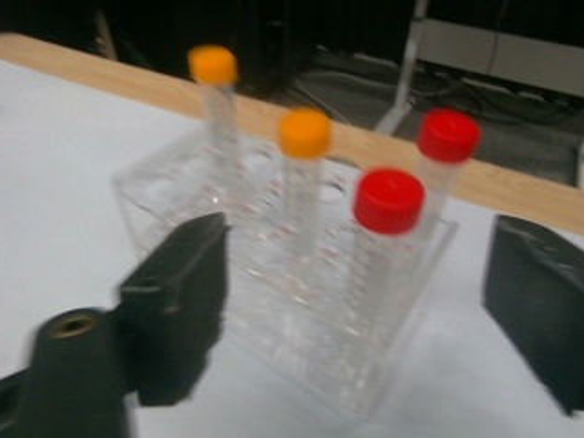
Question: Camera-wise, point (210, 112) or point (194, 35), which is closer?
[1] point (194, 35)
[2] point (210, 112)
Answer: 2

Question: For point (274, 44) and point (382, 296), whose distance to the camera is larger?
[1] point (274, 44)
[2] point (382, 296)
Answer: 1

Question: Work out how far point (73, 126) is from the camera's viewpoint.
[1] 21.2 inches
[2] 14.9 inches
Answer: 2

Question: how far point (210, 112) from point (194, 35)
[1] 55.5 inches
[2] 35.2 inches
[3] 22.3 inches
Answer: 1

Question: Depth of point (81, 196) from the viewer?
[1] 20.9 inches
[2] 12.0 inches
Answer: 2

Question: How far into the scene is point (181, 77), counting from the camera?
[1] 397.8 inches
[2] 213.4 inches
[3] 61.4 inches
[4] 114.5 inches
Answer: 3

